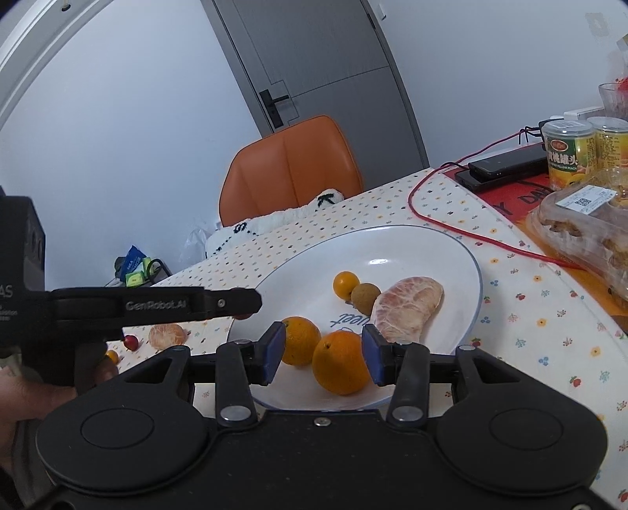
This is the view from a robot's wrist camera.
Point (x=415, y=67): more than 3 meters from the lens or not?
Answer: no
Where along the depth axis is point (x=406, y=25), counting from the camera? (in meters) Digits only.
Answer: 1.014
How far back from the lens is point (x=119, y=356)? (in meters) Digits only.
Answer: 0.354
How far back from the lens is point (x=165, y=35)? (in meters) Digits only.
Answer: 1.170
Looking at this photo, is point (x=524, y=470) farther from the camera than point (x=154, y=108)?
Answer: no
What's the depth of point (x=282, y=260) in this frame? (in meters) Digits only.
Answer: 0.407
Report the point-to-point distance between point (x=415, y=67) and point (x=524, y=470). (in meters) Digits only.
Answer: 1.595
